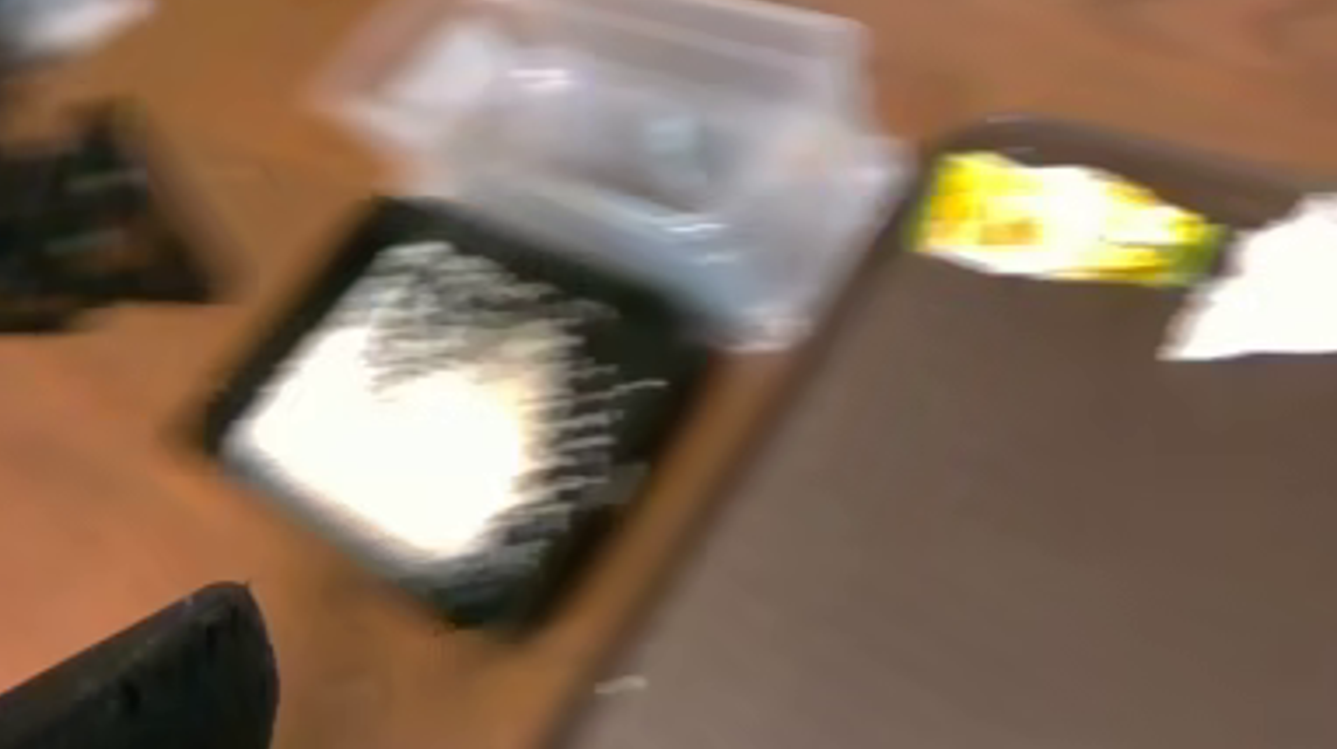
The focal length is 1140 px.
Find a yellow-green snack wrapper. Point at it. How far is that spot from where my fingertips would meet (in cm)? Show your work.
Where the fingertips would meet: pixel (806, 677), depth ≈ 9.5 cm
Yellow-green snack wrapper: pixel (1023, 218), depth ≈ 54.9 cm
Forward = object depth − fingertip depth = 54.9 − 9.5 = 45.4 cm
Right of the fingertips ≈ 10.4 cm
Down from the fingertips ≈ -5.5 cm
Total distance = √(forward² + right² + down²) = √(45.4² + 10.4² + (-5.5)²) = 46.9 cm
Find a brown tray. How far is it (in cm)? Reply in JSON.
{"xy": [995, 670], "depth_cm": 43.7}
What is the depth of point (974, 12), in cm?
66.6
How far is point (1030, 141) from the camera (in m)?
0.578
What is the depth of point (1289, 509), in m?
0.435
